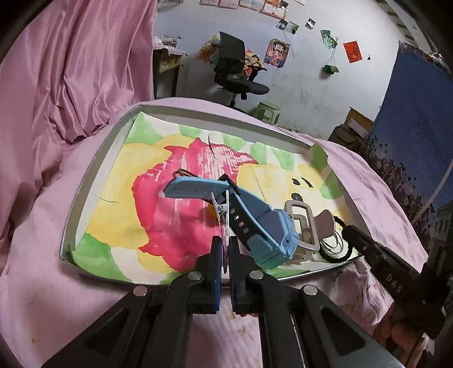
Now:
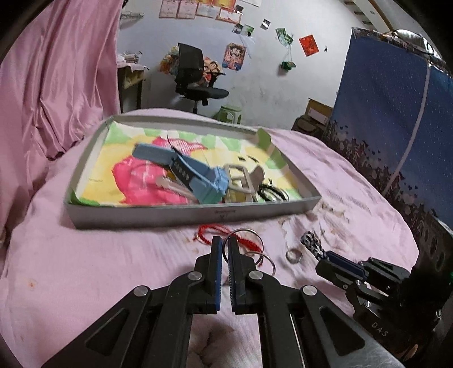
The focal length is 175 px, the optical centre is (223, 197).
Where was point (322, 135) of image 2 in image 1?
[360, 149]
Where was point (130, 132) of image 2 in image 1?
[161, 128]
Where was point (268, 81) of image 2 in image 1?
[310, 83]
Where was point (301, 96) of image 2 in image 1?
[342, 104]
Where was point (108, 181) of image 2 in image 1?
[126, 204]
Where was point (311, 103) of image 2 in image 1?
[352, 113]
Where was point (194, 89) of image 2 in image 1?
[234, 82]
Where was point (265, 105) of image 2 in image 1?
[305, 107]
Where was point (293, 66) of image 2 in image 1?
[336, 70]
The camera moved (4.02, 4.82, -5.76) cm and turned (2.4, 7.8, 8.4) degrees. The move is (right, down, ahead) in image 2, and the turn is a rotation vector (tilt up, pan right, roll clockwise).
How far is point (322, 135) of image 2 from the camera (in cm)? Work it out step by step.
In image 1: (360, 149)
Lens distortion: too large to triangulate
Depth ≈ 133.7 cm
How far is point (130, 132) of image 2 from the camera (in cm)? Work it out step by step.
In image 1: (161, 128)
Lens distortion: too large to triangulate
Depth ≈ 28.6 cm
